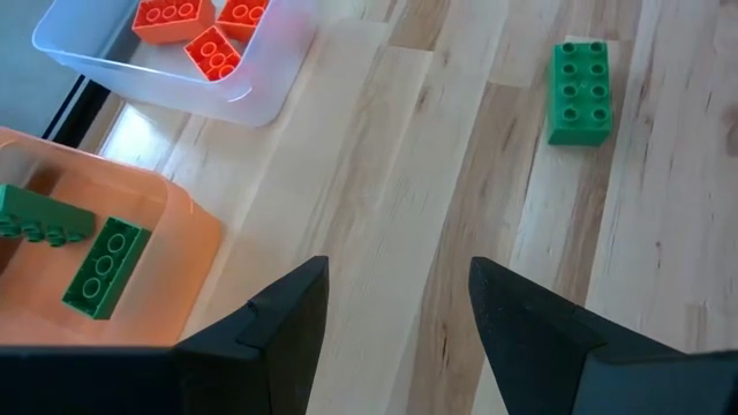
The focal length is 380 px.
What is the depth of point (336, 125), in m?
0.273
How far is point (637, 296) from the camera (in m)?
0.201
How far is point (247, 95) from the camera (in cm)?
24.4
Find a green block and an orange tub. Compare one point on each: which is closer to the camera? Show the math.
Green block: at (579, 93), depth: about 22.4 cm
Orange tub: at (49, 274), depth: about 27.9 cm
Compare the depths: 22.4 < 27.9
Closer to the camera: green block
